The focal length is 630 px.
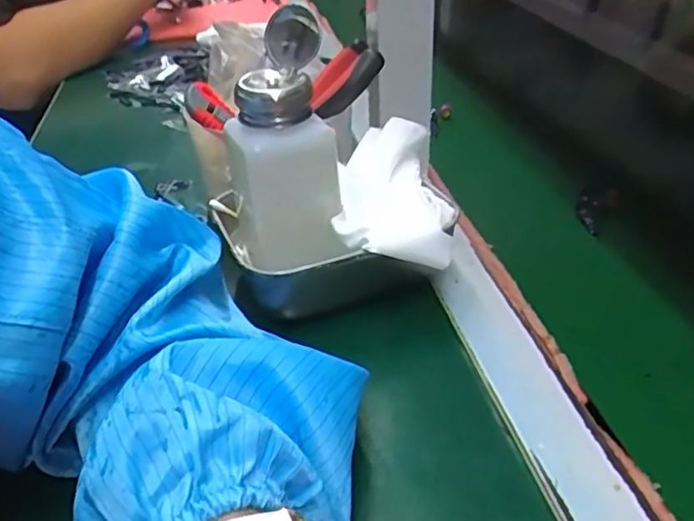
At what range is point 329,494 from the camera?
235 mm

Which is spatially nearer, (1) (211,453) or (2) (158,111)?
(1) (211,453)

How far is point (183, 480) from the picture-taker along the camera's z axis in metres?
0.203

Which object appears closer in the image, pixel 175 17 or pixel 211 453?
pixel 211 453

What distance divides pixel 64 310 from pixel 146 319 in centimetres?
3.4

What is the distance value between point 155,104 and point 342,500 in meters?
0.523

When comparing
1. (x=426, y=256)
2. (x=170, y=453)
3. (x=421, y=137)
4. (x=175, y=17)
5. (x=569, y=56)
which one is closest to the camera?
(x=170, y=453)

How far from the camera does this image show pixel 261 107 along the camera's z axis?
0.319 metres

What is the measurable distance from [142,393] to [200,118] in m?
0.233

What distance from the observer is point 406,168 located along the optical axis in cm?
40.0

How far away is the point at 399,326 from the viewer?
0.363 metres

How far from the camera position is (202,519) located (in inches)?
7.72

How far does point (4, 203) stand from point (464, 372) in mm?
222

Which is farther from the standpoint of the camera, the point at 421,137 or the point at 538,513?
the point at 421,137

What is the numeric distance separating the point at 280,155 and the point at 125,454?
6.96 inches

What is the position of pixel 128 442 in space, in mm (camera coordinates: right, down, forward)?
(-72, 60, 208)

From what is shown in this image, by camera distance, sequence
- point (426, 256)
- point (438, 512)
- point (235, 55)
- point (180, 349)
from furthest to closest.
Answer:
point (235, 55) → point (426, 256) → point (438, 512) → point (180, 349)

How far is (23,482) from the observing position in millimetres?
279

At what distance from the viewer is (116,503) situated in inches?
7.94

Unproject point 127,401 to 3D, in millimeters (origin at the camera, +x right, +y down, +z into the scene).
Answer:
(-74, 48, 214)

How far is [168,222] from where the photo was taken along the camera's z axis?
27.9 cm

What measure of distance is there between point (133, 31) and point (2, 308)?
74.9 centimetres

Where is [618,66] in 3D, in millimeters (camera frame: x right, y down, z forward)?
(537, -383, 1255)
